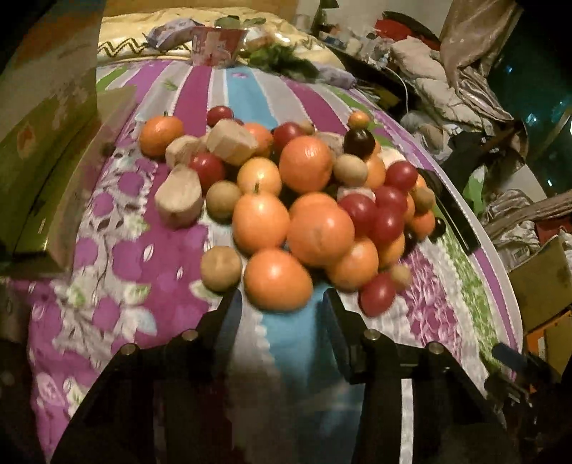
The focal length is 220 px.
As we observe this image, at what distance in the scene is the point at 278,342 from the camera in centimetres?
11.3

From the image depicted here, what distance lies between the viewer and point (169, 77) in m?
0.265

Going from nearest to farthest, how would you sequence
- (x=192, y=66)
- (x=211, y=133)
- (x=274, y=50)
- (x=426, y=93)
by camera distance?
1. (x=211, y=133)
2. (x=192, y=66)
3. (x=274, y=50)
4. (x=426, y=93)

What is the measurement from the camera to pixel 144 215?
12.3 cm

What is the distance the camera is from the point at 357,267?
5.04 inches

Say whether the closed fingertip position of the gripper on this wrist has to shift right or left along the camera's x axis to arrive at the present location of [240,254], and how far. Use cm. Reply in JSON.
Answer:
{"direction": "left", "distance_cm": 2.8}

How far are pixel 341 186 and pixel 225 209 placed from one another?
0.272ft

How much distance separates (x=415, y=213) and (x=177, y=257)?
8.25 inches

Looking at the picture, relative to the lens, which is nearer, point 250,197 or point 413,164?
point 250,197

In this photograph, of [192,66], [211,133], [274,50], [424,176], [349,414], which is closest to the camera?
[349,414]

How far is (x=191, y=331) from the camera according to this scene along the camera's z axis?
0.238 ft

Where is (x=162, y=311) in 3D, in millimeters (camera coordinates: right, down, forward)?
(-65, 39, 100)

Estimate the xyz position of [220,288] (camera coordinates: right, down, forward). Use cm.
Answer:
(-3.5, 2.7, 11.3)

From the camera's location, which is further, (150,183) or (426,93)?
(426,93)

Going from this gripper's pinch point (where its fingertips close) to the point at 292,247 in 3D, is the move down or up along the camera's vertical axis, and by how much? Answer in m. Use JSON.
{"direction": "up", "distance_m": 0.030}

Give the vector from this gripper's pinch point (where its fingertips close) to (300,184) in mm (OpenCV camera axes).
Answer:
(10, -71, 14)

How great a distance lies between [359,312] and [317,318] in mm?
33

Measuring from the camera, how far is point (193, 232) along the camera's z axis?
13.3cm

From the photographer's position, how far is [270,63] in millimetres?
391

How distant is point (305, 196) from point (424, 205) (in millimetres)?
125

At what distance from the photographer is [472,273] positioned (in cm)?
21.0

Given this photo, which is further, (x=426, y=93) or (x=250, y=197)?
(x=426, y=93)

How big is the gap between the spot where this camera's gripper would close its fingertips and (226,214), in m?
0.063

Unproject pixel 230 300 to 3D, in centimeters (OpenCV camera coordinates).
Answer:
(-2.6, 3.0, 10.0)

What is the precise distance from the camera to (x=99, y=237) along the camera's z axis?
96mm

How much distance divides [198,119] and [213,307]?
0.206 m

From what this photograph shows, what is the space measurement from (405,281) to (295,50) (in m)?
0.653
